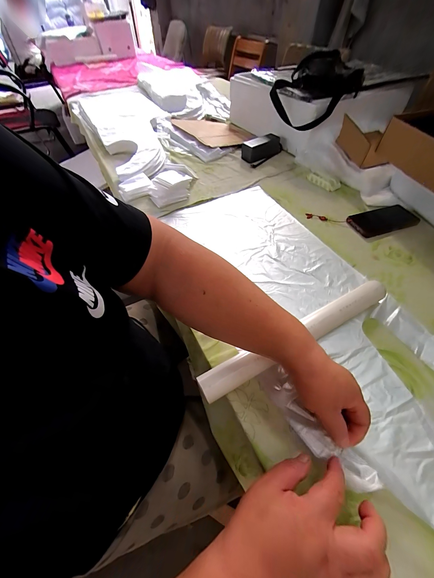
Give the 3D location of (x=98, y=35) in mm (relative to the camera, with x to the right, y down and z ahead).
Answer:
(-942, -2016, 1820)

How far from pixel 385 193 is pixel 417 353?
46.7 cm

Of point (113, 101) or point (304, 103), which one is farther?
point (113, 101)

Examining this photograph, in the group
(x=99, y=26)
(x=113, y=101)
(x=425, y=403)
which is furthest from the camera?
(x=99, y=26)

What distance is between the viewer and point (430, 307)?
41.9 cm

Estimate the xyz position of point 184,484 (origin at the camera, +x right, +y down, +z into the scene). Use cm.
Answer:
(-5.0, 29.8, 35.0)

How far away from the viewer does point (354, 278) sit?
0.476 meters

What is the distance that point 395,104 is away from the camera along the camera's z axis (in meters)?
0.740

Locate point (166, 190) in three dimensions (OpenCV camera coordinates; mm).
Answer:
(-139, -271, 631)

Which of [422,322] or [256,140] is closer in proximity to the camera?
[422,322]

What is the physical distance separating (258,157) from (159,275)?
73.7 cm

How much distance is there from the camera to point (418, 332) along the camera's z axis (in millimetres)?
389

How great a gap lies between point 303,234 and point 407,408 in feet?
1.282

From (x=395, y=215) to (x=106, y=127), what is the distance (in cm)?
104.1

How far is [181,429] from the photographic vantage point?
395 mm

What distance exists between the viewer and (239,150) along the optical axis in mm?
828

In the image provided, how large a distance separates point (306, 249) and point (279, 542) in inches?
18.78

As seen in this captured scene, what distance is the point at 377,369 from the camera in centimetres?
36.0

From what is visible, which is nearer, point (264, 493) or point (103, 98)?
point (264, 493)

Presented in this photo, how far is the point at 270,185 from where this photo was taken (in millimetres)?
701

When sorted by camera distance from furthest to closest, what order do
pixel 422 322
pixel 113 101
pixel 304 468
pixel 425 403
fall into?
pixel 113 101, pixel 422 322, pixel 425 403, pixel 304 468

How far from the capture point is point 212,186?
2.308 ft

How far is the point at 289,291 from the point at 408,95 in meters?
0.806
